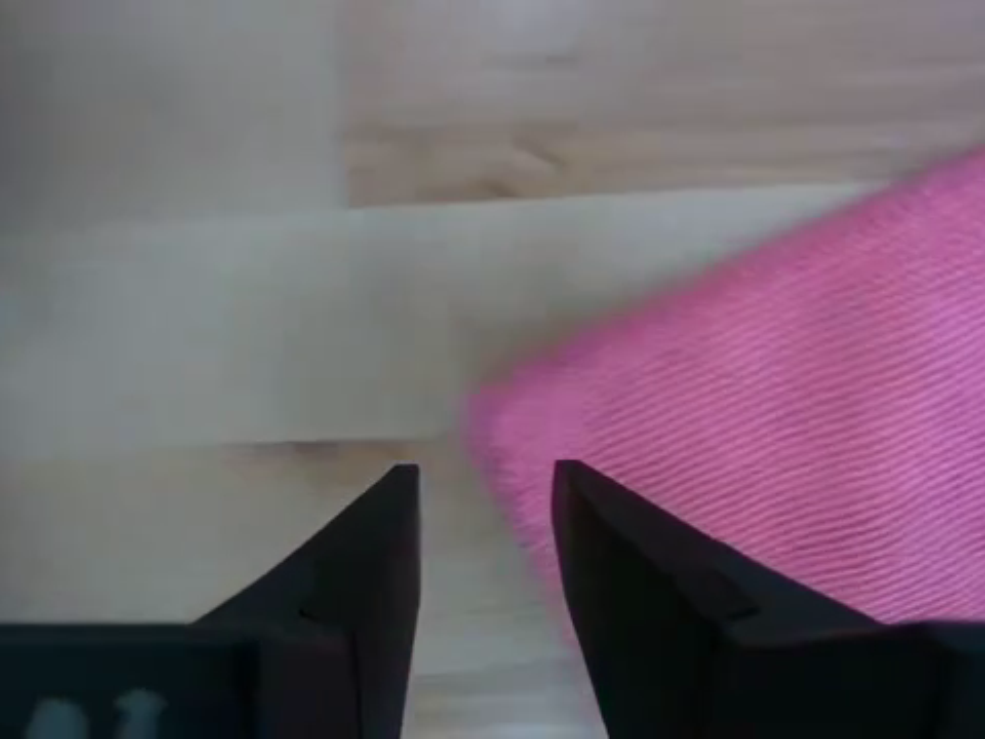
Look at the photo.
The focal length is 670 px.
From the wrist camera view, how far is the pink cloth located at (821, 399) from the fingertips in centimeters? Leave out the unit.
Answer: 6.7
